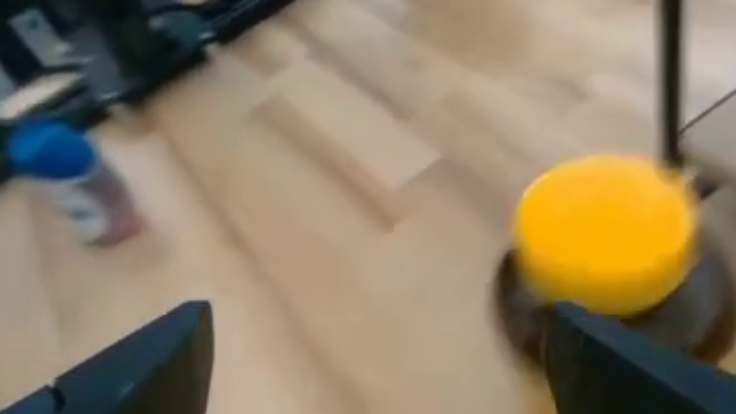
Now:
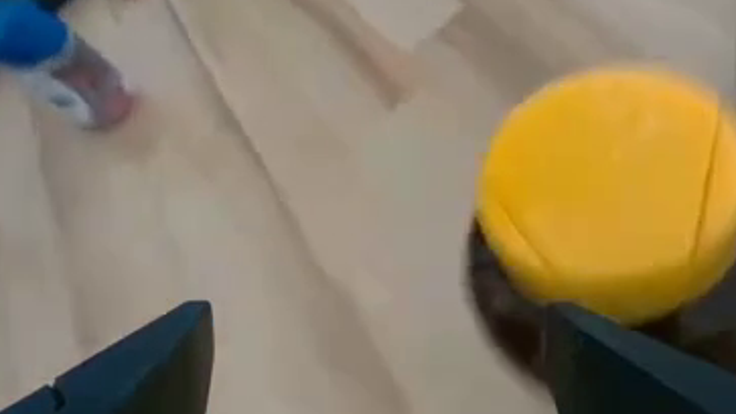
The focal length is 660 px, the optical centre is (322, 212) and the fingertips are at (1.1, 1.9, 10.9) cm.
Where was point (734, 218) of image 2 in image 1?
[683, 244]
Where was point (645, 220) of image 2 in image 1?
[633, 238]
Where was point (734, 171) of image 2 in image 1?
[684, 218]
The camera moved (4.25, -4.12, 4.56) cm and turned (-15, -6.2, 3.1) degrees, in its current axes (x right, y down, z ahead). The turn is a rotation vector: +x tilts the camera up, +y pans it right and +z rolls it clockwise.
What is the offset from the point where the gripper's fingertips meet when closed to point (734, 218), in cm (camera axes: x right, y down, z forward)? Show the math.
Same point in image 1: (683, 244)
Lens distortion: small
With the camera's turn undone = (683, 244) rotated by (15, 6.2, -3.1) degrees = (790, 41)
Parallax in y = 41 - 218 = -177 px
Pixels from centre = 41 - 212 = -171 px
Depth = (focal length * move down - pixels from centre * move ahead) / parallax = (660 * (-4.12) - (-171) * 4.56) / (-177) = (-2719.2 - (-779.76)) / (-177) = -1939.44 / (-177) = 11.0 cm
Right of the camera = (x - centre x) * depth / focal length = (734 - 322) * 11.0 / 660 = 6.9 cm
Down from the camera = (y - centre y) * depth / focal length = (218 - 212) * 11.0 / 660 = 0.1 cm
From the fingertips = (right, down, depth) - fingertips = (6.9, 0.1, 11.0) - (1.1, 1.9, 10.9) = (5.8, -1.8, 0.1) cm
If I closed now, would that point be between the fingertips? no
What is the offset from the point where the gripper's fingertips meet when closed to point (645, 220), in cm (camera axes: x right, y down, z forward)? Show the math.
Same point in image 1: (633, 238)
Lens distortion: small
With the camera's turn undone = (633, 238) rotated by (15, 6.2, -3.1) degrees = (733, 38)
Parallax in y = 38 - 220 = -182 px
Pixels from centre = 38 - 212 = -174 px
Depth = (focal length * move down - pixels from centre * move ahead) / parallax = (660 * (-4.12) - (-174) * 4.56) / (-182) = (-2719.2 - (-793.44)) / (-182) = -1925.76 / (-182) = 10.6 cm
Right of the camera = (x - centre x) * depth / focal length = (645 - 322) * 10.6 / 660 = 5.2 cm
Down from the camera = (y - centre y) * depth / focal length = (220 - 212) * 10.6 / 660 = 0.1 cm
From the fingertips = (right, down, depth) - fingertips = (5.2, 0.1, 10.6) - (1.1, 1.9, 10.9) = (4.1, -1.8, -0.3) cm
If I closed now, would that point be between the fingertips? maybe
